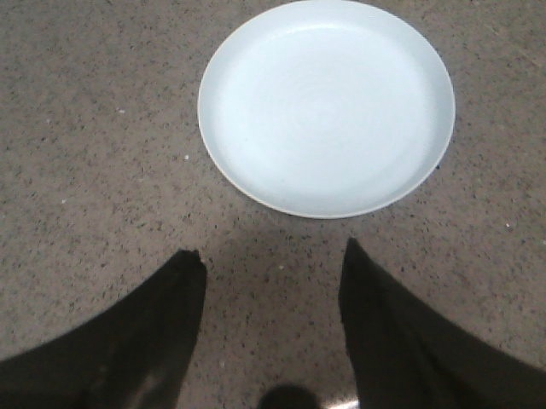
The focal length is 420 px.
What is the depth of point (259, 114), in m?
0.32
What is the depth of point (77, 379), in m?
0.06
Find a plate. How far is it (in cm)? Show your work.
Pixel: (327, 102)
Opposite edges: (198, 109), (454, 109)
Apparent size = 454 − 198 = 256 px
Actual size ≈ 18.2 cm
Depth = focal length × actual size ÷ apparent size = 420 × 18.2 ÷ 256 = 29.9 cm
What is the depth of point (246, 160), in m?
0.30
